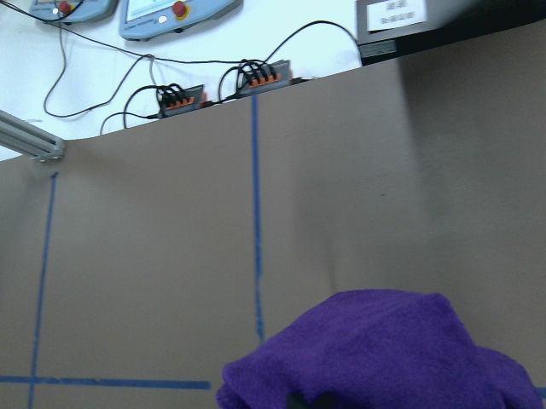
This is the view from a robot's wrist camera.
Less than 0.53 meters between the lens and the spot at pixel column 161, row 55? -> nope
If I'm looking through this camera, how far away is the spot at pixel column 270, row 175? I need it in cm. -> 54.6 centimeters.
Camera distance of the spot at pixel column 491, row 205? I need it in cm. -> Approximately 43.0 centimeters.
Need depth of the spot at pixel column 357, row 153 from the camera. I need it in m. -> Roughly 0.504 meters from the viewpoint.
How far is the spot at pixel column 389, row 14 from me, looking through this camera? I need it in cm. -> 57.3 centimeters from the camera.
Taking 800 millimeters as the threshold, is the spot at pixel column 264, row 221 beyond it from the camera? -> nope
